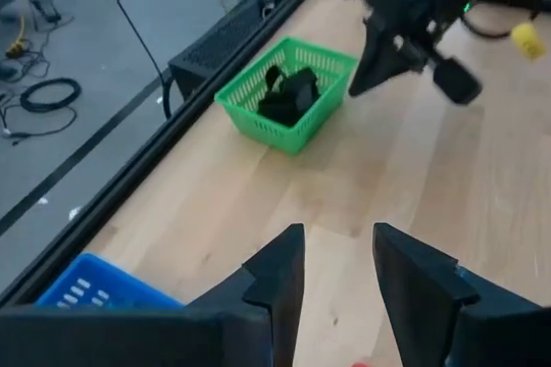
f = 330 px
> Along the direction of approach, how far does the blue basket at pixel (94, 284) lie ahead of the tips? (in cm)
Approx. 13.8cm.
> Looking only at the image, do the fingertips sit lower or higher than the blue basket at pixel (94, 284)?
The fingertips are higher in the image.
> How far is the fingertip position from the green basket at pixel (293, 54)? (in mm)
Around 407mm to the green basket at pixel (293, 54).
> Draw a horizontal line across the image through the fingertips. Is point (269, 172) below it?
No.
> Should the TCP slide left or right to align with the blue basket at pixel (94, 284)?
Left, I think.
